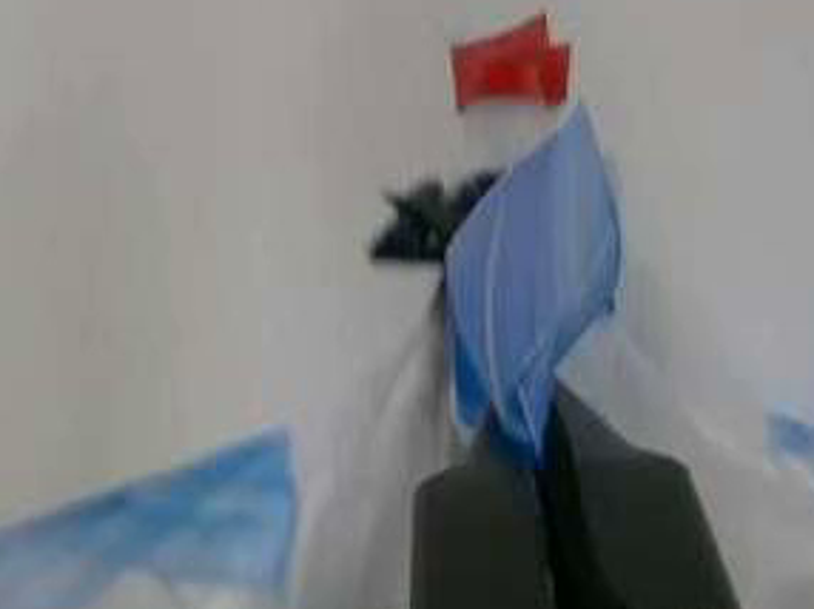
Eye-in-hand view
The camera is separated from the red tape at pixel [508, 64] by 0.446 meters.
